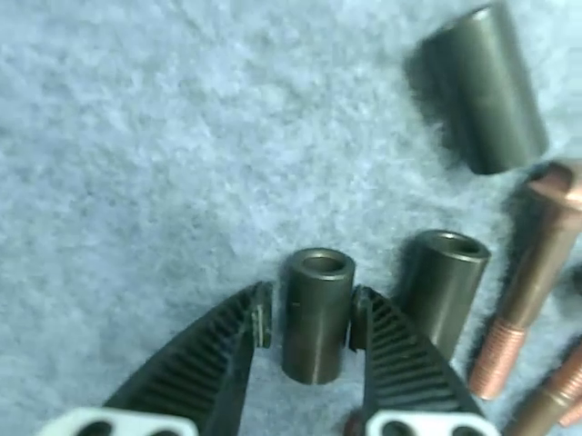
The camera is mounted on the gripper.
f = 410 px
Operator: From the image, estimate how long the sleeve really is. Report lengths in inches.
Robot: 1.5 in
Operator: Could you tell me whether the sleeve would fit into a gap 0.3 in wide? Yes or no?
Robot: No
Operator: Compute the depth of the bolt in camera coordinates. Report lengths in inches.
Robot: 4.2 in
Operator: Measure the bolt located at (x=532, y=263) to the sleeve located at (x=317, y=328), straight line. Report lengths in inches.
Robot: 2.3 in
